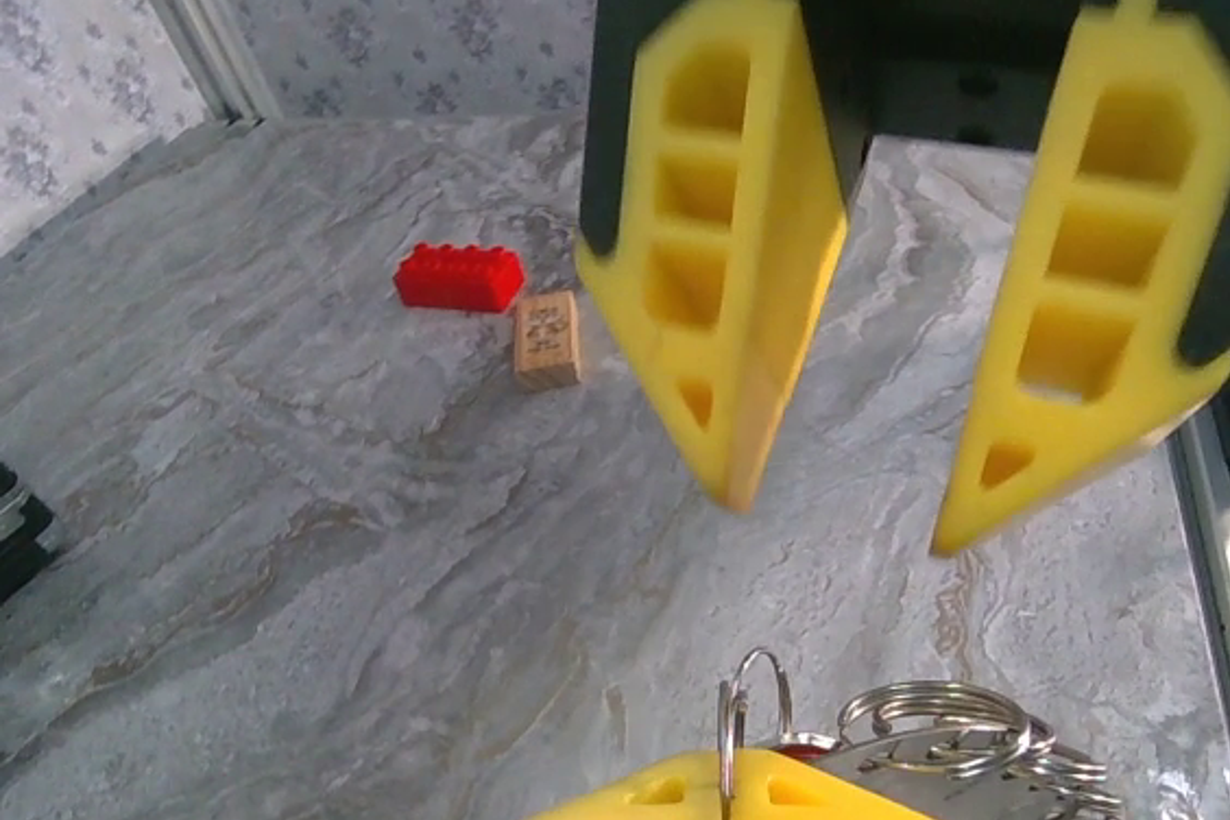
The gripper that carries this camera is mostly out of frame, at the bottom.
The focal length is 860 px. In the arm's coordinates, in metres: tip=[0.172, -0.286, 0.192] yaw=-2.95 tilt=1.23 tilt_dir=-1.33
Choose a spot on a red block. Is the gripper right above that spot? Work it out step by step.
Red block: at (472, 278)
Where the gripper would land: below the picture
Gap right in the picture ≈ -0.155 m
Gap up in the picture ≈ 0.358 m
Picture right, in the arm's axes = (cos(yaw), sin(yaw)) = (cos(-2.95), sin(-2.95)) = (-0.982, -0.190)
Picture up, in the arm's axes = (-sin(yaw), cos(yaw)) = (0.190, -0.982)
Move = gap right × picture right + gap up × picture up = -0.155 × (-0.982, -0.190) + 0.358 × (0.190, -0.982) = (0.220, -0.322) m
New position = tip + move = (0.172, -0.286) + (0.220, -0.322) = (0.392, -0.608) m
Length of the move = √(0.220² + (-0.322)²) = 0.390 m
Lined up (within 0.02 m)? 0.390 ≥ 0.02, so no
